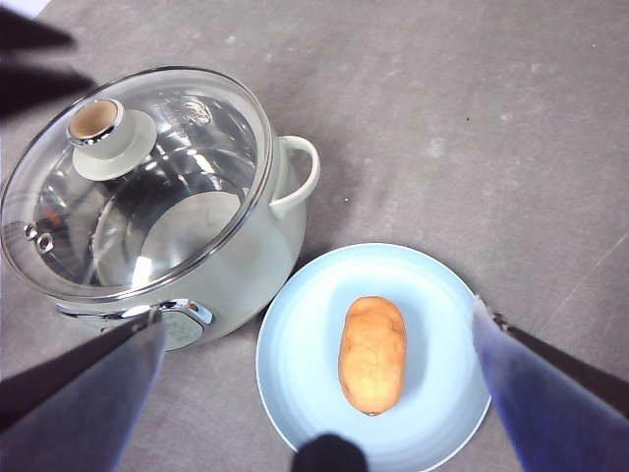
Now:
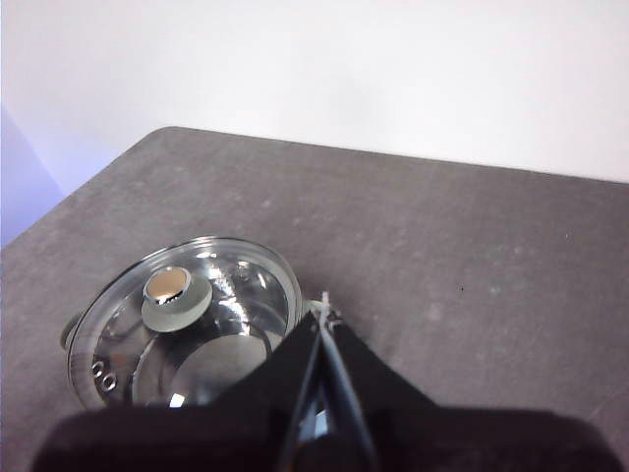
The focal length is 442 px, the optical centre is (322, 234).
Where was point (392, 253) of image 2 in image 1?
[384, 84]
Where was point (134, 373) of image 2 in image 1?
[93, 235]
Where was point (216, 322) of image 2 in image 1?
[180, 177]
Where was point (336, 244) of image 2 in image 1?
[317, 80]
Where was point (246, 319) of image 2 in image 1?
[214, 171]
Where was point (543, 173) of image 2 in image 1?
out of view
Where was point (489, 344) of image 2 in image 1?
[498, 178]
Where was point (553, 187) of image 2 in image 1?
out of view
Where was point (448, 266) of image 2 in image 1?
[451, 94]
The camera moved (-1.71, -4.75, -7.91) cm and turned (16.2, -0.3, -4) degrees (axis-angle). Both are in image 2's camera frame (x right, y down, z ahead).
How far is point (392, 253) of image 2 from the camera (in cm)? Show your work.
In image 1: (384, 84)
Lens distortion: small
With the camera's turn undone = (384, 84) rotated by (-16.2, 0.3, 4) degrees = (389, 219)
Parallax in y = 219 − 253 = -34 px
Pixels from centre = 219 − 234 = -15 px
Depth = (focal length × move down − pixels from centre × move ahead) / parallax = (442 × (-4.75) − (-15) × (-7.91)) / (-34) = (-2099.5 − 118.65) / (-34) = -2218.15 / (-34) = 65.2 cm
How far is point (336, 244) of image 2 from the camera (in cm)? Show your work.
In image 1: (317, 80)
Lens distortion: small
With the camera's turn undone = (317, 80) rotated by (-16.2, 0.3, 4) degrees = (325, 211)
Parallax in y = 211 − 244 = -33 px
Pixels from centre = 211 − 234 = -23 px
Depth = (focal length × move down − pixels from centre × move ahead) / parallax = (442 × (-4.75) − (-23) × (-7.91)) / (-33) = (-2099.5 − 181.93) / (-33) = -2281.43 / (-33) = 69.1 cm
